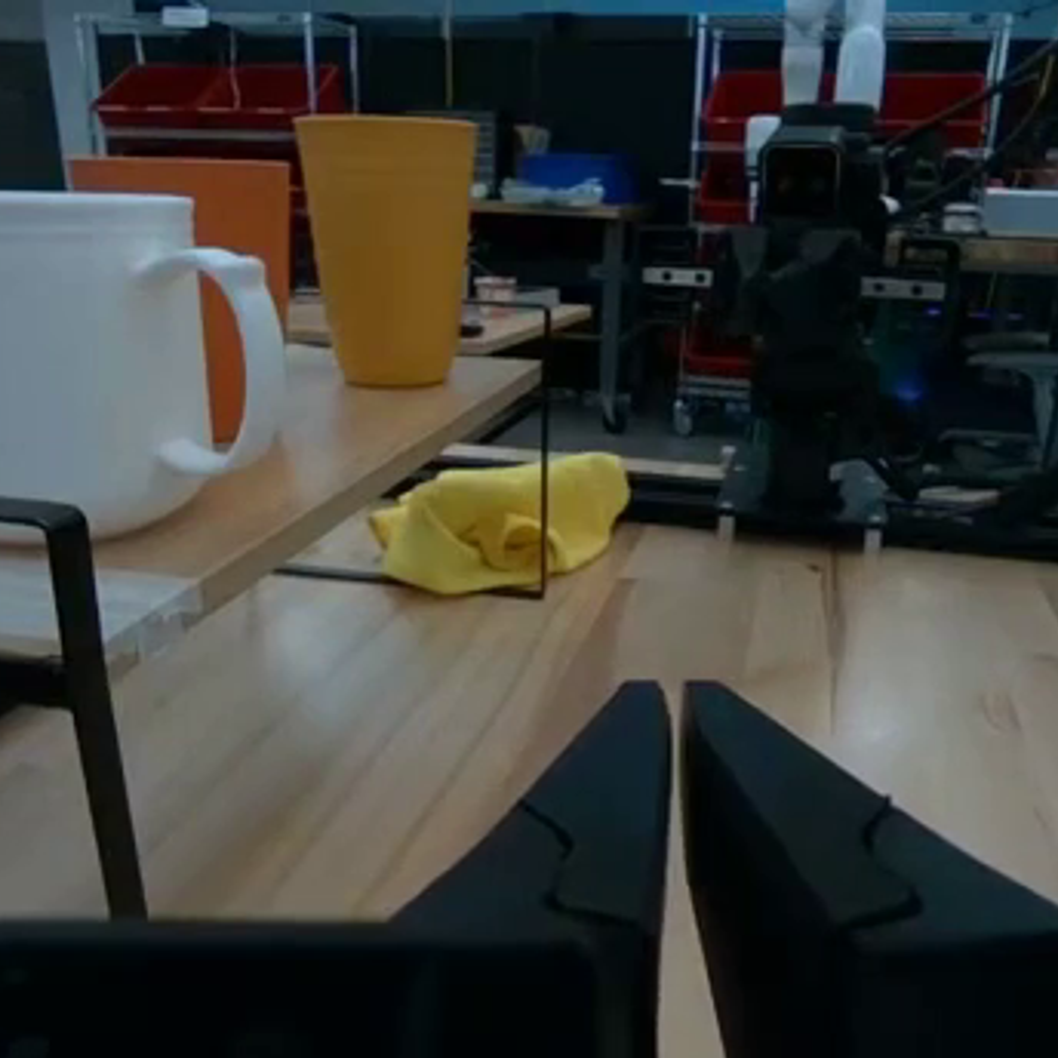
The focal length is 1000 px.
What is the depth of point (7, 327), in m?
0.246
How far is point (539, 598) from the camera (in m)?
0.635
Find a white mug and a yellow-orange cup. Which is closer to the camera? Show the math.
White mug: at (26, 290), depth ≈ 24.3 cm
Yellow-orange cup: at (389, 167), depth ≈ 46.2 cm
Depths: 24.3 < 46.2
Closer: white mug
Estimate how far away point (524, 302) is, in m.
2.418
